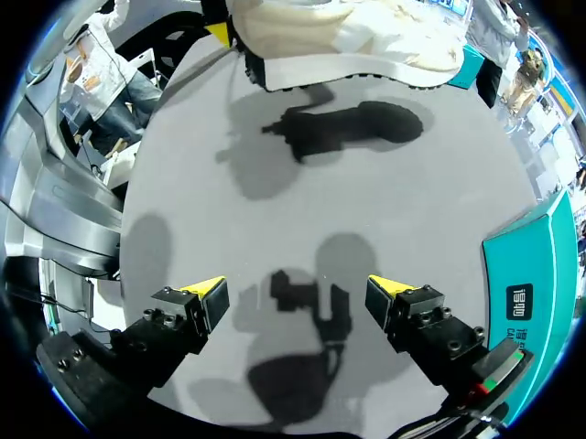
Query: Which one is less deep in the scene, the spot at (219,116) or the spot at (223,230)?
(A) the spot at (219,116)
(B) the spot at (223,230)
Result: B
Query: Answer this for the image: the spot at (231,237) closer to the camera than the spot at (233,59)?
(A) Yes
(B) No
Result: A
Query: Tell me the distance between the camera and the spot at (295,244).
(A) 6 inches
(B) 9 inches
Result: B
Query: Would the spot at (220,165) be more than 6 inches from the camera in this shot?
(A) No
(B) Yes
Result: B
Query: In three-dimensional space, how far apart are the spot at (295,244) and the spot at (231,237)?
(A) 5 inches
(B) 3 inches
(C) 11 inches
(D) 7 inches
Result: B
